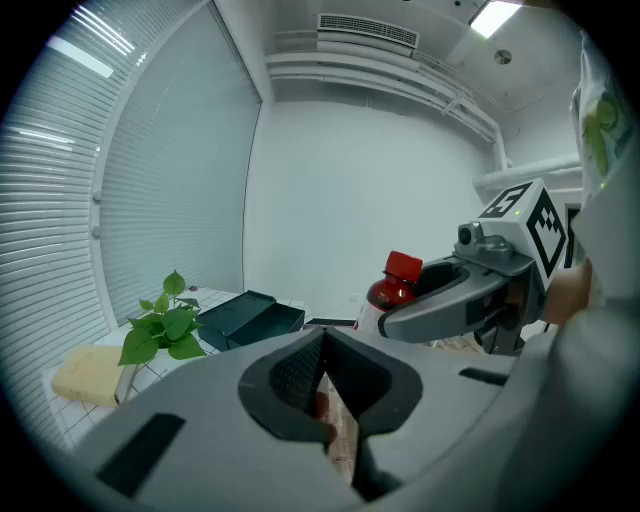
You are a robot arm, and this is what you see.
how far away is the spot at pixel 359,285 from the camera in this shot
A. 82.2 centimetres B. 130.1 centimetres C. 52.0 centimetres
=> B.
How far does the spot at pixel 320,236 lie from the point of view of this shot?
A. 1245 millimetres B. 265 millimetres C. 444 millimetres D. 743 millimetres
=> A.
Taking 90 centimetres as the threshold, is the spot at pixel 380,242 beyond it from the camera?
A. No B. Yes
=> B.
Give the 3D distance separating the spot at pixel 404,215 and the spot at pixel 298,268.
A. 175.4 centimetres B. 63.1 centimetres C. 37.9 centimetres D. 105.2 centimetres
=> D.
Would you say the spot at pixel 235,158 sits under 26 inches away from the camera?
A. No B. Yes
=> A.
